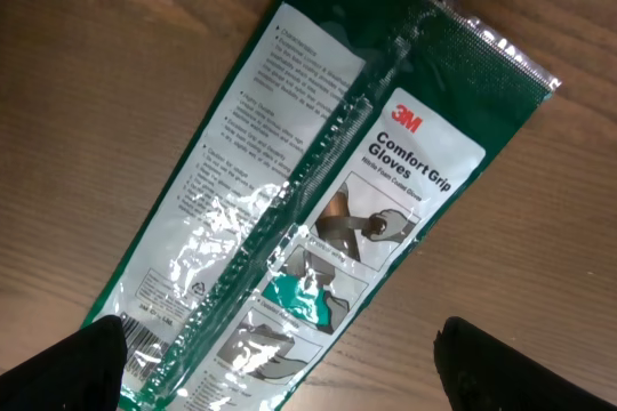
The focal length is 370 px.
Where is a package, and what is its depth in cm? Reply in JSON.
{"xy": [381, 93], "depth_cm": 17.9}
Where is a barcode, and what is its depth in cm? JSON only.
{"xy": [146, 347], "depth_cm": 22.4}
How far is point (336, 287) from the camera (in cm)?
20.5
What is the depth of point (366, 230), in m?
0.196
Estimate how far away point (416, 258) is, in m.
0.217
